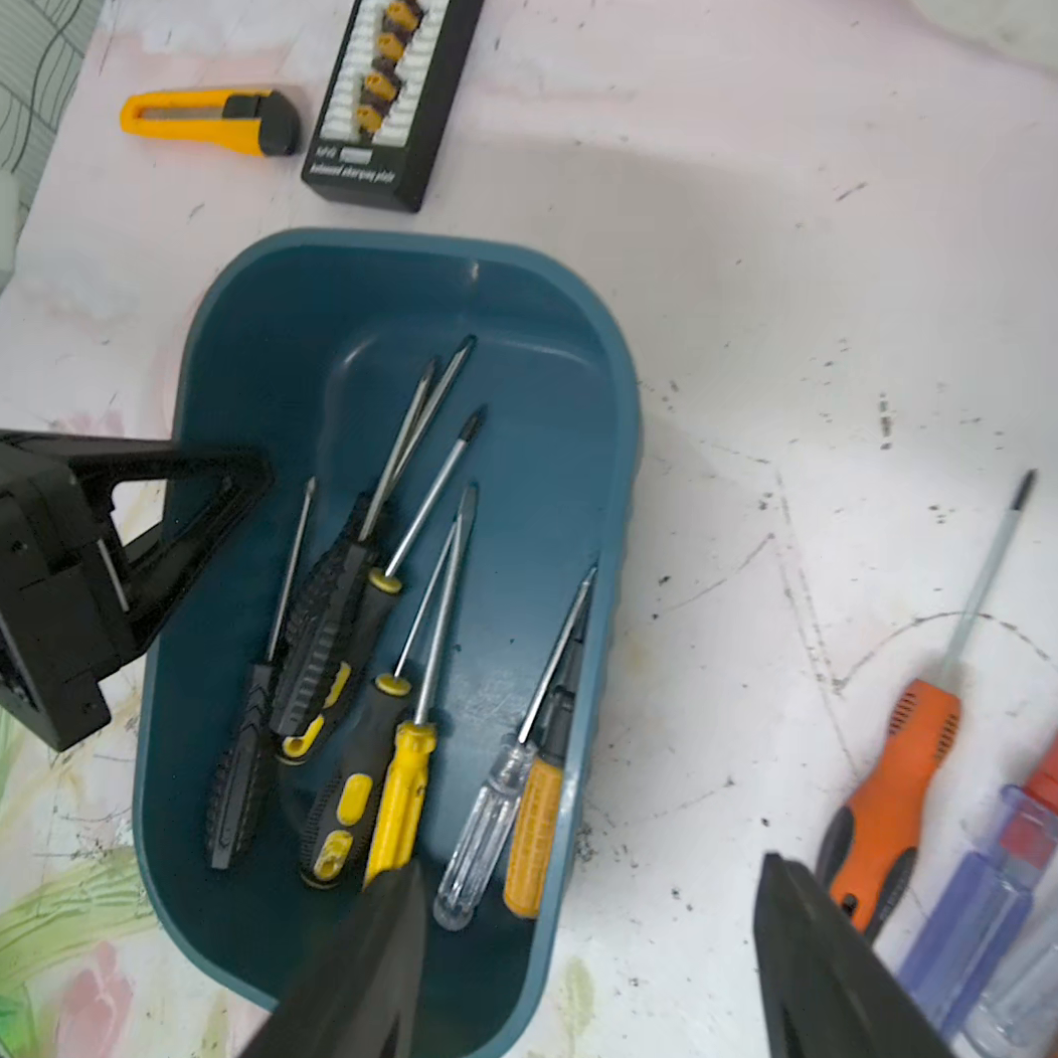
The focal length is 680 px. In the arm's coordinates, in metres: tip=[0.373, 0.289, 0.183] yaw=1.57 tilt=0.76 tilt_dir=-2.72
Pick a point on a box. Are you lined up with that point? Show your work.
Box: at (421, 281)
Spot straight below the gripper: (746, 770)
Gap right in the image ≈ -0.097 m
Gap up in the image ≈ 0.159 m
Image right, in the arm's axes = (cos(yaw), sin(yaw)) = (cos(1.57), sin(1.57)) = (0.001, 1.000)
Image up, in the arm's axes = (-sin(yaw), cos(yaw)) = (-1.000, 0.001)
Move = gap right · image right + gap up · image up = -0.097 · (0.001, 1.000) + 0.159 · (-1.000, 0.001) = (-0.159, -0.097) m
Goal = tip + move = (0.373, 0.289) + (-0.159, -0.097) = (0.214, 0.192) m
Distance to move = √((-0.159)² + (-0.097)²) = 0.186 m
Lined up (within 0.02 m)? 0.186 ≥ 0.02, so no
